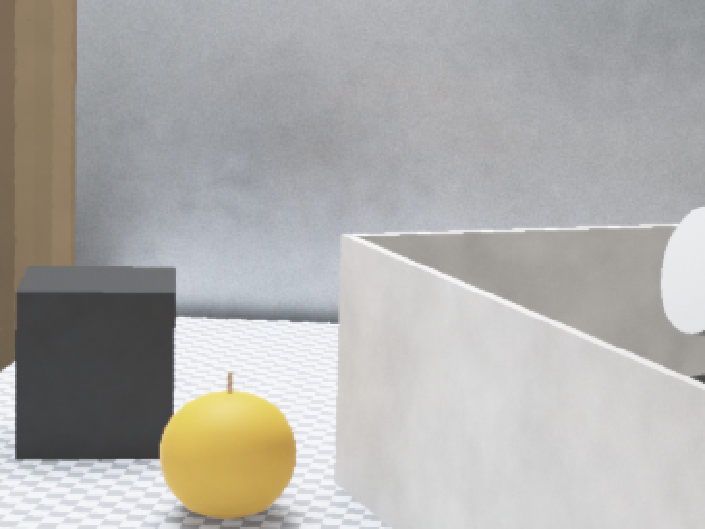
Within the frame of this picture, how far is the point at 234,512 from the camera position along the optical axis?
0.777 meters

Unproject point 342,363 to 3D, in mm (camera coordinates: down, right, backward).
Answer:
(47, -4, -833)

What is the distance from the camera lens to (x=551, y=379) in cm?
63.5

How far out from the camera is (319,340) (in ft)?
3.822

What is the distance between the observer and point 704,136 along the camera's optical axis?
3.922 ft

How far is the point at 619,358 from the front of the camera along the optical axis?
58.8 cm

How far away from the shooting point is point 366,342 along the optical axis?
80.4 cm

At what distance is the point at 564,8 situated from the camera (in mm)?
1192

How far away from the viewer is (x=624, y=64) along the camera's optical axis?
1.193m

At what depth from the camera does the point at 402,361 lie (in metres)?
0.764
